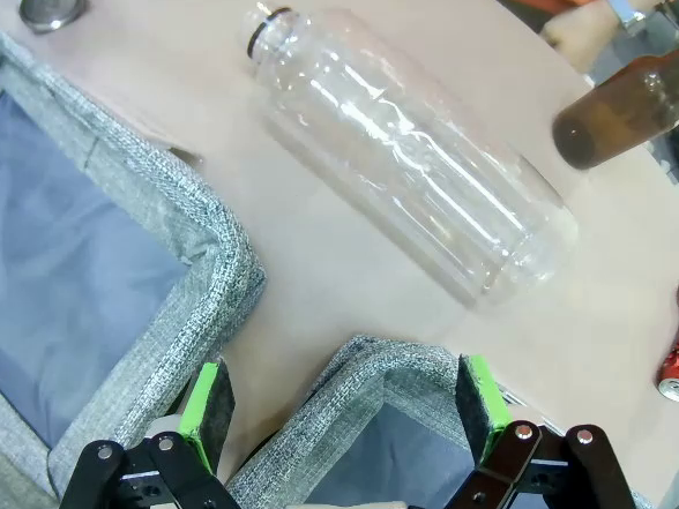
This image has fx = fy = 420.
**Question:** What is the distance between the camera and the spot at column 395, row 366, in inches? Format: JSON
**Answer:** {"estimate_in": 6.9}

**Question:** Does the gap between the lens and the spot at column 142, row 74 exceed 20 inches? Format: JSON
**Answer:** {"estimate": false}

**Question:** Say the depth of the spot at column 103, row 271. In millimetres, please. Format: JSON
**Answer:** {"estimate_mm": 235}

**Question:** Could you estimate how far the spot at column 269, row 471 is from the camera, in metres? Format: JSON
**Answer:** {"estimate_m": 0.163}

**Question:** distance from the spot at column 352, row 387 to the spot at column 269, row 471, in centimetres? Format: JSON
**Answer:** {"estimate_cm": 5.3}

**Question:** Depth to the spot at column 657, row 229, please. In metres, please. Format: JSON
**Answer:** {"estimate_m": 0.322}

